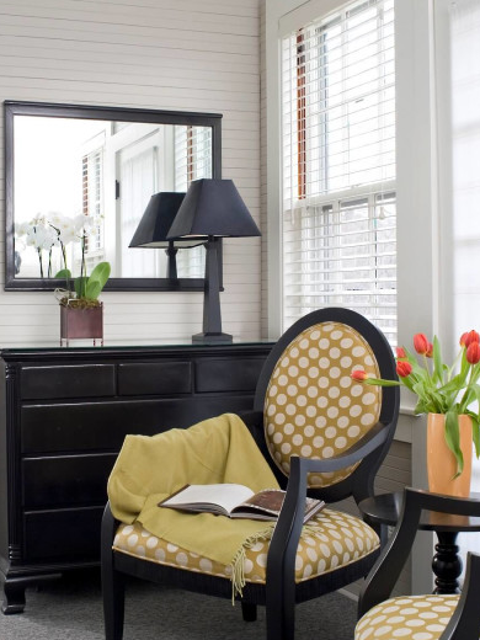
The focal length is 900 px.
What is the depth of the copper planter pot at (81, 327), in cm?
357.6
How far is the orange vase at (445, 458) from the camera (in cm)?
232.8
